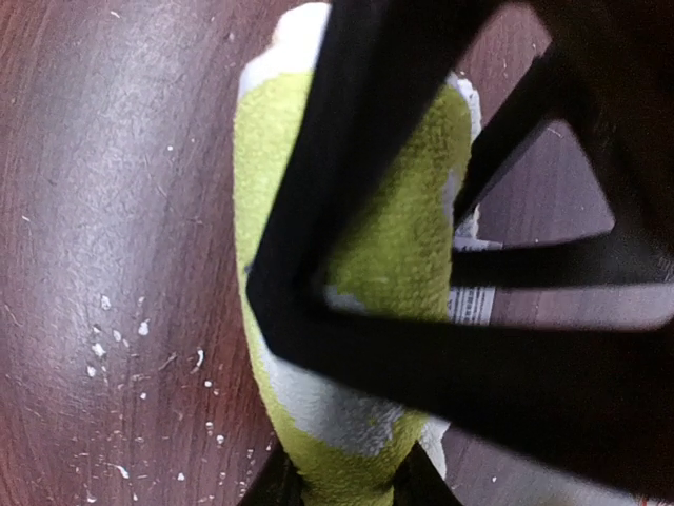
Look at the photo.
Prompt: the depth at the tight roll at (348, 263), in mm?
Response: 49

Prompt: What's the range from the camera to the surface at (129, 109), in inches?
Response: 3.2

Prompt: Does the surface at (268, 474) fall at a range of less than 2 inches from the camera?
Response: No

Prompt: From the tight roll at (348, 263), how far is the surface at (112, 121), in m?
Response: 0.080

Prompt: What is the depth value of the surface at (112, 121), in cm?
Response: 8.0

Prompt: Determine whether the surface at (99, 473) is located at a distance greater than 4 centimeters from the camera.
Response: Yes

